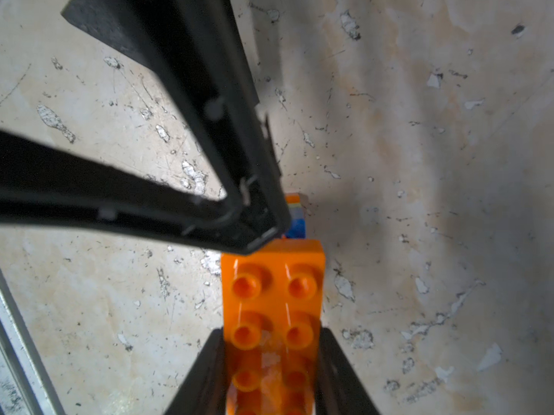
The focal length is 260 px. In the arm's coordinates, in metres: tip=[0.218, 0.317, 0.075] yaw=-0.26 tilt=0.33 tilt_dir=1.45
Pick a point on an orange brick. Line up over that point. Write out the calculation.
Orange brick: pixel (273, 281)
Going straight down, the gripper lands at: (263, 343)
Offset right in the image ≈ 0.003 m
Offset up in the image ≈ 0.030 m
Image right, in the arm's axes = (cos(yaw), sin(yaw)) = (cos(-0.26), sin(-0.26)) = (0.966, -0.257)
Image up, in the arm's axes = (-sin(yaw), cos(yaw)) = (0.257, 0.966)
Move = offset right × image right + offset up × image up = 0.003 × (0.966, -0.257) + 0.030 × (0.257, 0.966) = (0.011, 0.028) m
Target = tip + move = (0.218, 0.317) + (0.011, 0.028) = (0.229, 0.345) m
Length of the move = √(0.011² + 0.028²) = 0.030 m
Lined up to begin with (within 0.02 m)? 0.030 ≥ 0.02, so no
